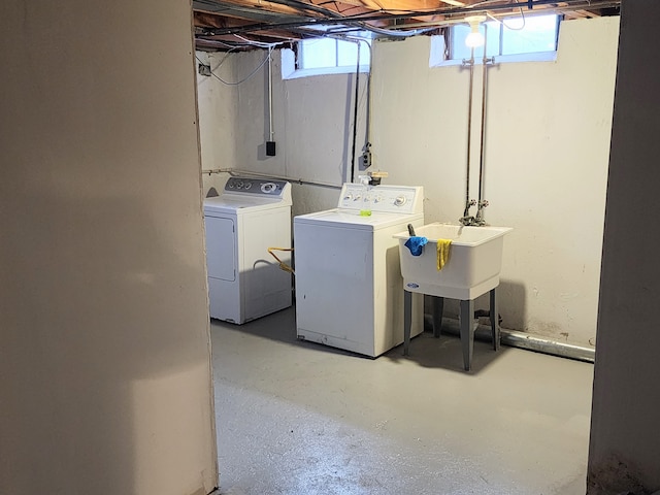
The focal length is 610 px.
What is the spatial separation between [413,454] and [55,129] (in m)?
1.85

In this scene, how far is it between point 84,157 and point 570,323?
2.94 meters

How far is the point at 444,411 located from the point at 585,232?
136cm

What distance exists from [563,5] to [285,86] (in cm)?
213

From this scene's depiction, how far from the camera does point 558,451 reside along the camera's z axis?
2.57m

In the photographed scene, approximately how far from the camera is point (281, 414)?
2.93 metres

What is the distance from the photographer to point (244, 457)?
8.34ft

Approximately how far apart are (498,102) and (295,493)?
8.21 ft

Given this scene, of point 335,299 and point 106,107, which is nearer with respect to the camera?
point 106,107

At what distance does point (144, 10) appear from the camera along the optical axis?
6.02 feet

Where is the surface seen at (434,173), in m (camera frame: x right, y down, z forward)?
(0.68, -0.48, 3.96)

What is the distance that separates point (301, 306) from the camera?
3832mm

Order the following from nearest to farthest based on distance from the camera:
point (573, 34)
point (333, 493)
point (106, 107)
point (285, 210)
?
point (106, 107) → point (333, 493) → point (573, 34) → point (285, 210)

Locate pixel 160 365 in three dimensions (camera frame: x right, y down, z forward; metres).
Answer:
(-0.56, 0.39, 2.02)

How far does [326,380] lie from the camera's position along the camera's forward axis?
3314 mm

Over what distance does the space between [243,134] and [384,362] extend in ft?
7.59

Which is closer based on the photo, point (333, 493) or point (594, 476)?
point (594, 476)

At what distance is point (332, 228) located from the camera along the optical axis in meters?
3.60

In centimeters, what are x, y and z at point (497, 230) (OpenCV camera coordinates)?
(96, -10, 353)

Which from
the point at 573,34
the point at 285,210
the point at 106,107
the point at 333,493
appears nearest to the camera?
the point at 106,107

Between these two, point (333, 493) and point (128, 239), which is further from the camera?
point (333, 493)

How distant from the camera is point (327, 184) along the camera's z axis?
4.54 meters

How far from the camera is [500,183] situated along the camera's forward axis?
372cm
